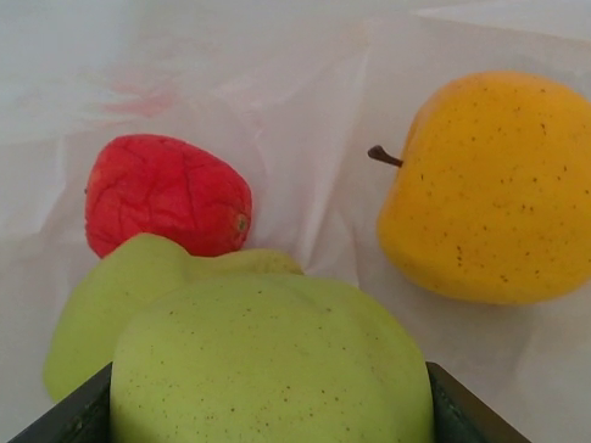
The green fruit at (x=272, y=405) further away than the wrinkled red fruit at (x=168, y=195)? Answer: No.
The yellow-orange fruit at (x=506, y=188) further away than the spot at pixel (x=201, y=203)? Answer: No.
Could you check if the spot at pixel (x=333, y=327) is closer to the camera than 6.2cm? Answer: No.
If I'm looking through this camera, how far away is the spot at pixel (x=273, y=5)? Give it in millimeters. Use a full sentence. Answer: Measured from the camera, the spot at pixel (x=273, y=5) is 290mm away.
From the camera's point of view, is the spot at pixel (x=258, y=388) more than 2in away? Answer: Yes.
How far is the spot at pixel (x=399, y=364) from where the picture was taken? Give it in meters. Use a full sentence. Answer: Seen from the camera, the spot at pixel (x=399, y=364) lies at a depth of 0.085m.
